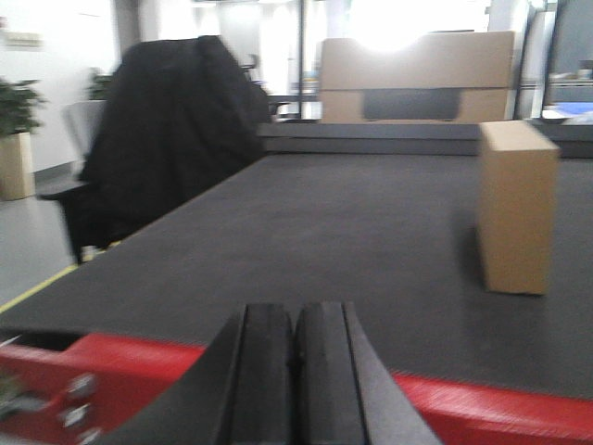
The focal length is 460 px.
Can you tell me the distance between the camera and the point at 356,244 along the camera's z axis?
59.9 cm

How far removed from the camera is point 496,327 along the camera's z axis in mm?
409

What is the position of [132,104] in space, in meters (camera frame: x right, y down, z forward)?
(-0.361, -0.240, 1.104)

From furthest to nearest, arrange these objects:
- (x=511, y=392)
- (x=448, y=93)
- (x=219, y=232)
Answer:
(x=448, y=93) > (x=219, y=232) > (x=511, y=392)

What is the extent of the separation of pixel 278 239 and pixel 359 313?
224 millimetres

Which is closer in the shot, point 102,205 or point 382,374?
point 382,374

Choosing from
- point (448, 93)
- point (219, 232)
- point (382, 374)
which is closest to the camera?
point (382, 374)

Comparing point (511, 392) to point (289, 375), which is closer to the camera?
point (289, 375)

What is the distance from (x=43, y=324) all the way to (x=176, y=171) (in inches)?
28.70

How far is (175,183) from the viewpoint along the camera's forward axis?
115.8 centimetres

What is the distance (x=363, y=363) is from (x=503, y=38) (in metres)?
1.53

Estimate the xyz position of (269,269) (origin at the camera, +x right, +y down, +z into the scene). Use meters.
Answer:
(-0.017, 0.076, 0.538)

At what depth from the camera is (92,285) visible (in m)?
0.53

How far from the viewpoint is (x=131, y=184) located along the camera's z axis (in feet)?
3.73

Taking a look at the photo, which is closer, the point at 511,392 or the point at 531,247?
the point at 511,392

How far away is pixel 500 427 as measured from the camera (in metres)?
0.30

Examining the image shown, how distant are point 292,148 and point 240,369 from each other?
1.15m

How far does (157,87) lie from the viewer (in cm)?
110.4

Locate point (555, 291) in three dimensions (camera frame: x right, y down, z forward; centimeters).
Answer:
(27.0, 8.7, 46.0)

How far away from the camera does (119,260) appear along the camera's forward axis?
0.59 metres

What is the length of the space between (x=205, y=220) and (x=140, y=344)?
0.33 metres

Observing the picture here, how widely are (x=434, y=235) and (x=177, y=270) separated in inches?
13.68

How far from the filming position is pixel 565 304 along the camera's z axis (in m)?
0.44
